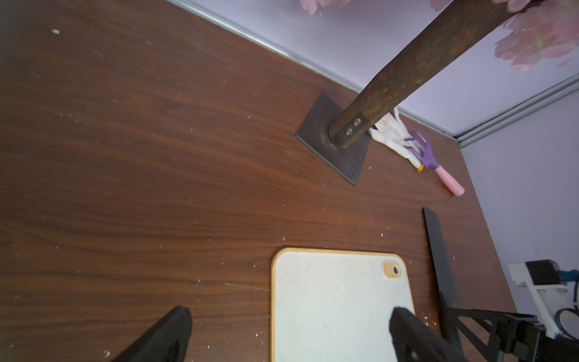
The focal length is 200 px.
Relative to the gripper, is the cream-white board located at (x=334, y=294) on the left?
no
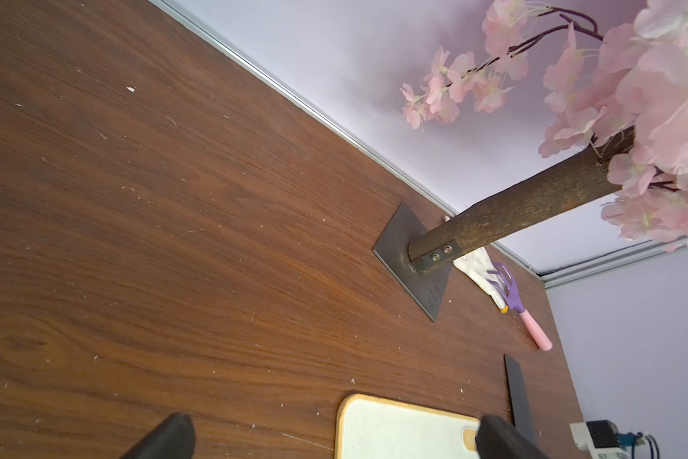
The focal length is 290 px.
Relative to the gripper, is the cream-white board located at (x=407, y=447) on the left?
no
